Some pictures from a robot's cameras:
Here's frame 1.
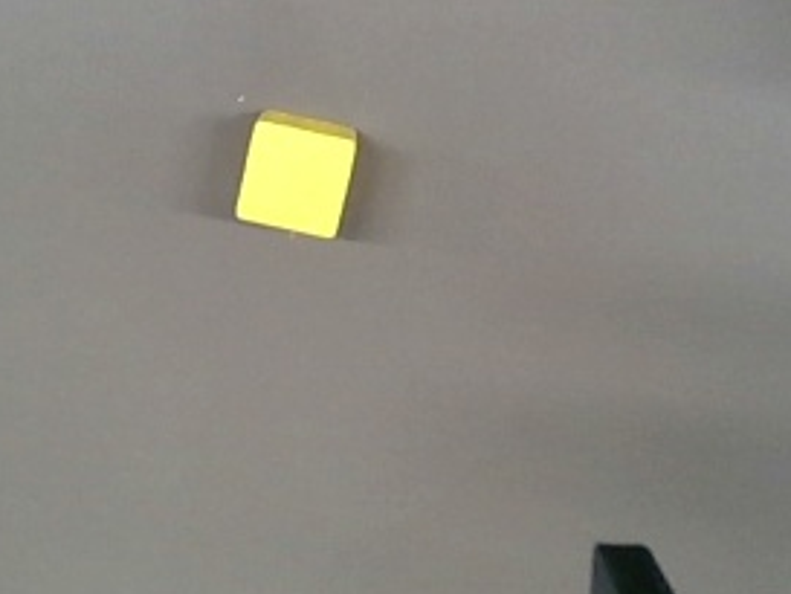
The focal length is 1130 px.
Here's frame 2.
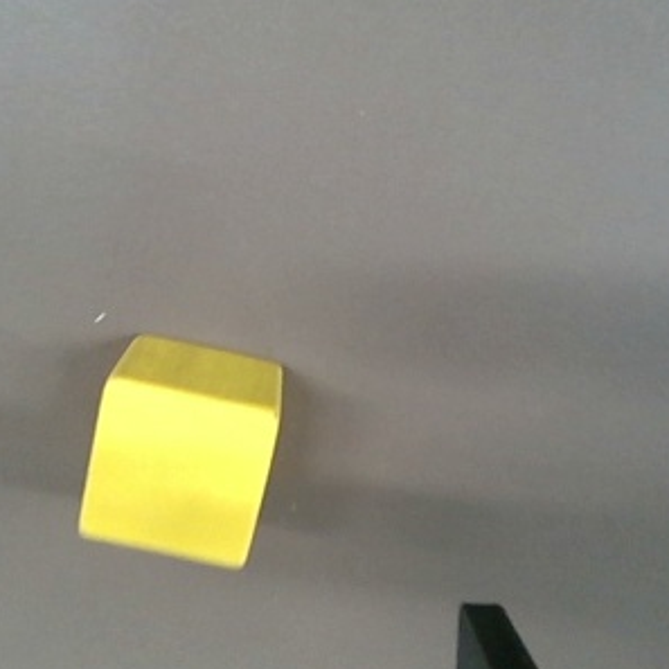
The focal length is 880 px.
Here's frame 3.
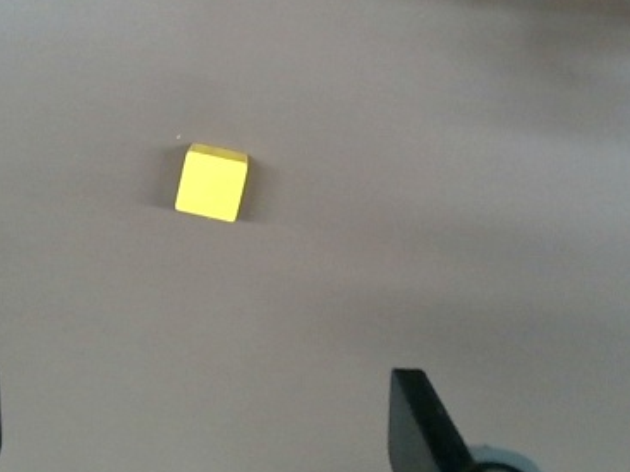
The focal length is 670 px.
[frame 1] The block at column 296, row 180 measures 5.2 cm across.
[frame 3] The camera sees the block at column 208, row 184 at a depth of 52.7 cm.
